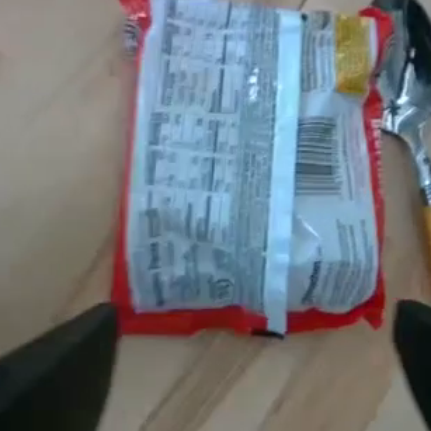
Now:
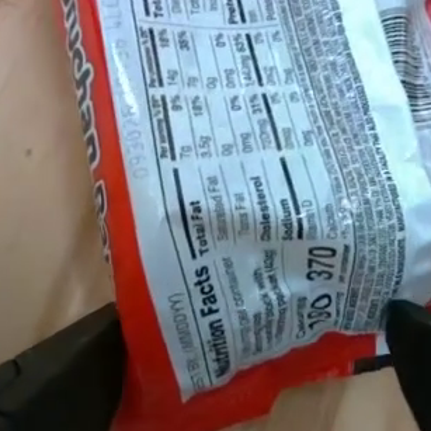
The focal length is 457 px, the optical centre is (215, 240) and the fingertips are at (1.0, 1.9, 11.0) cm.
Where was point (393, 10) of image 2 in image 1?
[313, 118]
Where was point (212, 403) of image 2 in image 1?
[156, 320]
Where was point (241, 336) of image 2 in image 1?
[171, 286]
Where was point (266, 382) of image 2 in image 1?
[191, 320]
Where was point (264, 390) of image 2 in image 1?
[190, 324]
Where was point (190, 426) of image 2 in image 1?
[142, 326]
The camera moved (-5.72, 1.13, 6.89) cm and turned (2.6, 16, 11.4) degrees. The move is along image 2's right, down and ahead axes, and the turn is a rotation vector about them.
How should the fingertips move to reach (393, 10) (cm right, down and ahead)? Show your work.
Match in image 1: (313, 118)
Lens distortion: small
Corrected for the turn = (313, 118) rotated by (-2.6, -16, -11.4) degrees = (161, 137)
Disparity in x = 161 − 393 = -232 px
Pixels from centre = 161 − 215 = -54 px
Depth = (focal length × move right − pixels from centre × move ahead) / disparity = (457 × (-5.72) − (-54) × 6.89) / (-232) = (-2614.04 − (-372.06)) / (-232) = -2241.98 / (-232) = 9.7 cm
Right of the camera = (x − centre x) × depth / focal length = (393 − 215) × 9.7 / 457 = 3.8 cm
Down from the camera = (y − centre y) × depth / focal length = (10 − 240) × 9.7 / 457 = -4.9 cm
Offset = (right, down, depth) − fingertips = (3.8, -4.9, 9.7) − (1.0, 1.9, 11.0) = (2.8, -6.8, -1.3) cm
Is that point where the fingertips would close? no
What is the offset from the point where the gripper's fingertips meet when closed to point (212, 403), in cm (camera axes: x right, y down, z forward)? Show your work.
Match in image 1: (156, 320)
Lens distortion: small
Corrected for the turn = (156, 320) rotated by (-2.6, -16, -11.4) degrees = (39, 373)
Disparity in x = 39 − 212 = -173 px
Pixels from centre = 39 − 215 = -176 px
Depth = (focal length × move right − pixels from centre × move ahead) / disparity = (457 × (-5.72) − (-176) × 6.89) / (-173) = (-2614.04 − (-1212.64)) / (-173) = -1401.4 / (-173) = 8.1 cm
Right of the camera = (x − centre x) × depth / focal length = (212 − 215) × 8.1 / 457 = -0.1 cm
Down from the camera = (y − centre y) × depth / focal length = (403 − 240) × 8.1 / 457 = 2.9 cm
Offset = (right, down, depth) − fingertips = (-0.1, 2.9, 8.1) − (1.0, 1.9, 11.0) = (-1.1, 1.0, -2.9) cm
Is that point where the fingertips would close? maybe
